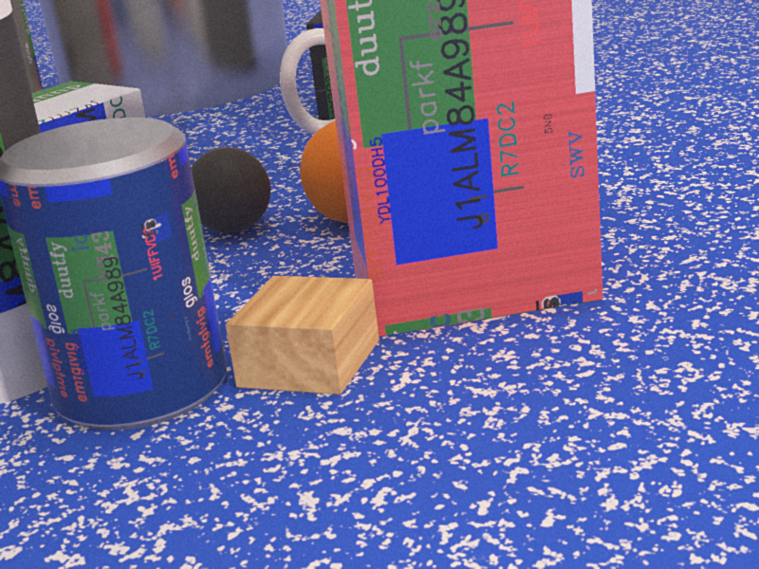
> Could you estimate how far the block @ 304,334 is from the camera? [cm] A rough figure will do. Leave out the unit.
47
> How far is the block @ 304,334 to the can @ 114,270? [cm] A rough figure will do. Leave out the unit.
8
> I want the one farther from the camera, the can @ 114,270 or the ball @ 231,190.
ball
